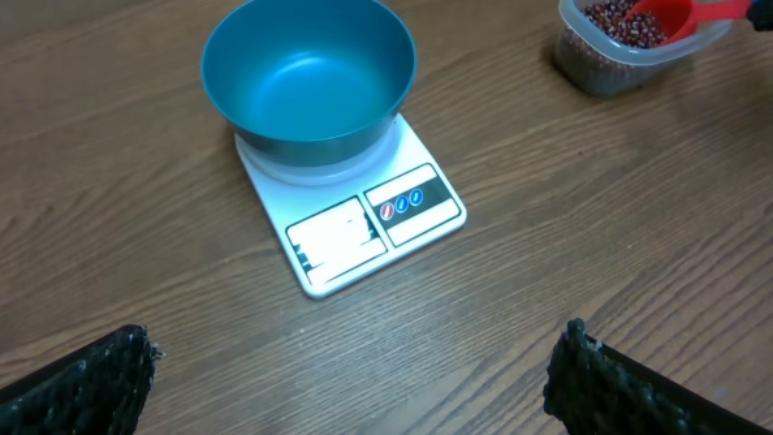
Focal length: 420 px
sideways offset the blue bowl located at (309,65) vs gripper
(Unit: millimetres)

left by 47

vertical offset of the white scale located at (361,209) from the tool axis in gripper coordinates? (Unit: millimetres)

down by 90

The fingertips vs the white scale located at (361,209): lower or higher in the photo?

lower

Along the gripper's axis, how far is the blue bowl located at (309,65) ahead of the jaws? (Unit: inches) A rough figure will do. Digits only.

14

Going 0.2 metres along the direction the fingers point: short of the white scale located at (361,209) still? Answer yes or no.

yes

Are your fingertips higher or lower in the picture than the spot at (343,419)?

higher

